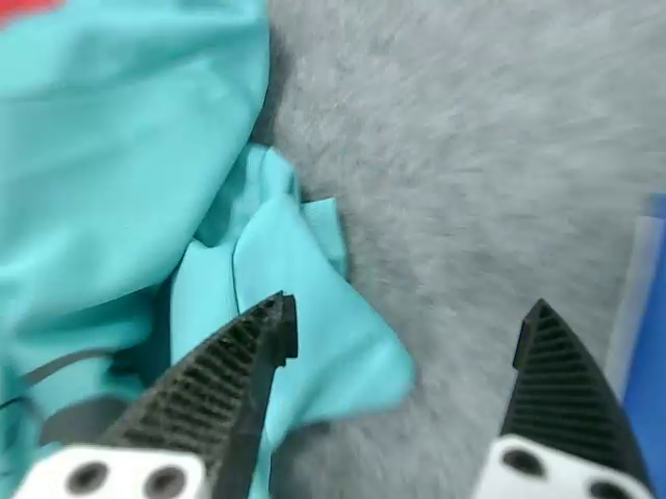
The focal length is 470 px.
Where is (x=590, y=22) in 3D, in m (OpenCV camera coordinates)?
(0.103, -0.087, 0.185)

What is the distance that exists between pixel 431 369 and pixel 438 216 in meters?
0.061

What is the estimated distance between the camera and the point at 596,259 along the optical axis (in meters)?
0.184

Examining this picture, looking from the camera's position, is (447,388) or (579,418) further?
(447,388)

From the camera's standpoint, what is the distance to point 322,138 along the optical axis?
0.195m

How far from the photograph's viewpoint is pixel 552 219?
0.186 m

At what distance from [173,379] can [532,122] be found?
0.162m

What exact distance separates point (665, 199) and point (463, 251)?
3.09 inches

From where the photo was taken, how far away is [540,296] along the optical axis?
7.30 inches

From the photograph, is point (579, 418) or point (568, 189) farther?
point (568, 189)

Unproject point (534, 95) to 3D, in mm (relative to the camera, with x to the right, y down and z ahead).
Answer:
(81, -58, 187)

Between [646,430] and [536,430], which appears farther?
[646,430]

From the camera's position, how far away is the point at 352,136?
0.635ft

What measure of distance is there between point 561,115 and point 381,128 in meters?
0.070

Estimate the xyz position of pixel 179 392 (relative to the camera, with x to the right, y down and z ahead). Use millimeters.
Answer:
(-29, 29, 93)

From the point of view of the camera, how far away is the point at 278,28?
19.8cm

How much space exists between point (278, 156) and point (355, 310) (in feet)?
0.224

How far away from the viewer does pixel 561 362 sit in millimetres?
99

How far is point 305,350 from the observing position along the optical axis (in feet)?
0.579

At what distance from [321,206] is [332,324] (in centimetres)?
4.7

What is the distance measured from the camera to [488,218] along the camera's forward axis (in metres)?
0.188
